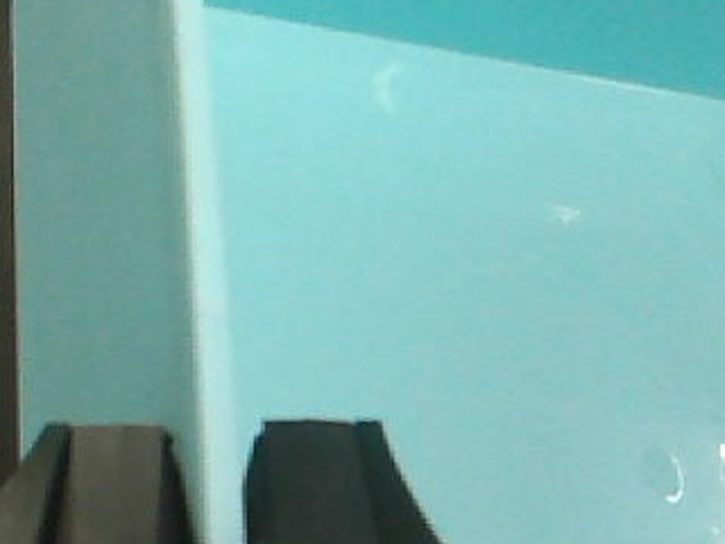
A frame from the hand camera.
Where along the depth axis is point (277,125), counting from the camera in centimetres?

about 23.8 centimetres

Compute the depth of the blue bin at pixel (560,318) in camera coordinates. (in centimetres)

about 26.1 centimetres

Please verify whether the lens is less than 5 centimetres from point (114,513). True or false?

false

Tell me whether point (529,103) is closer to the camera than point (270,125). True or false?

false

Depth of point (241,527) from the viewer in centimetres?

about 9.6 centimetres

Need to know how much deeper point (615,175) is than point (336,141). (in centimetres)

about 4.2 centimetres

